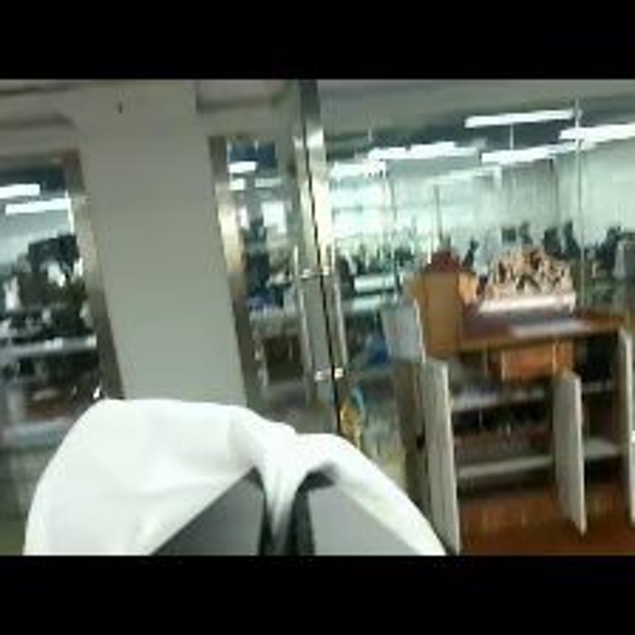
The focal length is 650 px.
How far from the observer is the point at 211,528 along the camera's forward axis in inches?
5.64

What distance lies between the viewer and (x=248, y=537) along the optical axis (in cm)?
14.5

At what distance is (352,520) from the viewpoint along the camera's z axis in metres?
0.15

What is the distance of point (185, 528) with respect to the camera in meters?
0.14

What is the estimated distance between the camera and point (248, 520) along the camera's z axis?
0.501ft
